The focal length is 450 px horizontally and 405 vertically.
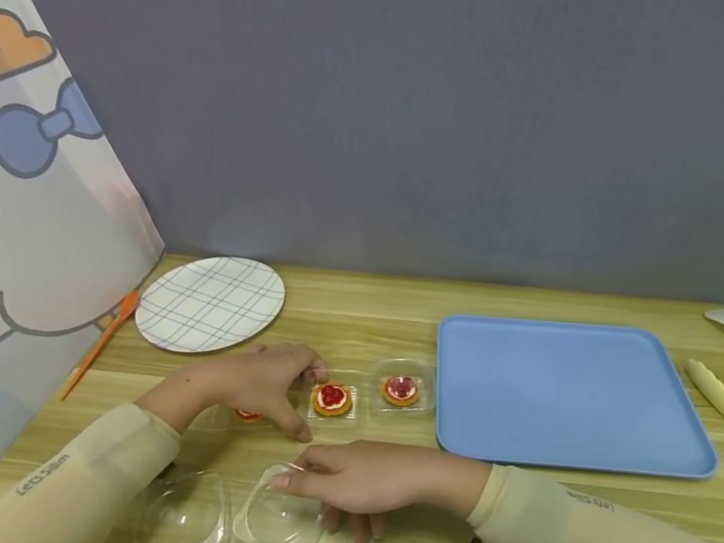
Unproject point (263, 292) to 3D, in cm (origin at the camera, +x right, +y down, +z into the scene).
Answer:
(-14.4, 3.5, 67.9)

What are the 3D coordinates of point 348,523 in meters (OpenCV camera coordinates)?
(-0.012, 0.264, 0.434)

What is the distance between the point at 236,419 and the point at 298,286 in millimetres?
228

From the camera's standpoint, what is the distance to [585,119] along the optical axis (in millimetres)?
441

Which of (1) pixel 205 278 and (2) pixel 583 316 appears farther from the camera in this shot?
(1) pixel 205 278

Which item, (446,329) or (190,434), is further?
(446,329)

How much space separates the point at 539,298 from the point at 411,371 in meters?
0.241

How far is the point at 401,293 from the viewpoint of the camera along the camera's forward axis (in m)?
0.663

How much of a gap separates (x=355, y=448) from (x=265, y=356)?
143 mm

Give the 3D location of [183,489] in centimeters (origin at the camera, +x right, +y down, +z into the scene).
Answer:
(-17.3, 23.5, 45.9)

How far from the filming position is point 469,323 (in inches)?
24.09

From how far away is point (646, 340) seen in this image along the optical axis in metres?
0.580

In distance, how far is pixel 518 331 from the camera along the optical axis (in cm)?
59.5

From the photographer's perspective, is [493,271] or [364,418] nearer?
[364,418]

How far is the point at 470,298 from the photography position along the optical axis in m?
0.652

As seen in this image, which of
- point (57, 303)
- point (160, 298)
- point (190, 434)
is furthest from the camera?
point (160, 298)

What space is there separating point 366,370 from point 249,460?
166 millimetres

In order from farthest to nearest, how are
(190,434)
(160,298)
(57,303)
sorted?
(160,298) > (57,303) > (190,434)

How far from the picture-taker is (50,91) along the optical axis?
0.498m

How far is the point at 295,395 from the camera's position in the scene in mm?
529

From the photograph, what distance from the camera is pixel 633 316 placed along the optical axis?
62.4 centimetres

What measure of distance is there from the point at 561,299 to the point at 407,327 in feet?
0.782

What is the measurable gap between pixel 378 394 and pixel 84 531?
0.958 feet
